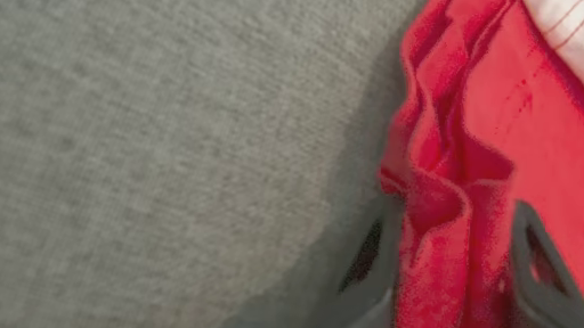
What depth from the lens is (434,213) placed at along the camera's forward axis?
9.3 centimetres

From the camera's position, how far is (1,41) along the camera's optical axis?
80 mm

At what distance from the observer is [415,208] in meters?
0.094

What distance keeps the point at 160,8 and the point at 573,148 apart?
0.096 m

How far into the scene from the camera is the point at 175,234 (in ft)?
0.279

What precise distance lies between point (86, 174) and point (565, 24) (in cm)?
10.3

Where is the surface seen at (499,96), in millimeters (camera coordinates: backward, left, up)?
(-113, -43, 15)

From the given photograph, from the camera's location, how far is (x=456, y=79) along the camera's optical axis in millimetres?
111

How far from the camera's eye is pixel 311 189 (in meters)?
0.097

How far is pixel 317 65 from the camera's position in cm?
10.2

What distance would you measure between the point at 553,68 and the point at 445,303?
0.072 m

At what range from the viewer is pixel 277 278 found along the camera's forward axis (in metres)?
0.091

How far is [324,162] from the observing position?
99mm

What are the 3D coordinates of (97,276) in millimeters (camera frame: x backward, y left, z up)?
(-79, 24, -15)

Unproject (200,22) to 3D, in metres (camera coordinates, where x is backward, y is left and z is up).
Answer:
(-0.093, 0.014, 0.022)

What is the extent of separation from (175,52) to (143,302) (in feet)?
0.120

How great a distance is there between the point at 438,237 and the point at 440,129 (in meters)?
0.025

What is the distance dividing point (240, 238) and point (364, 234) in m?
0.021
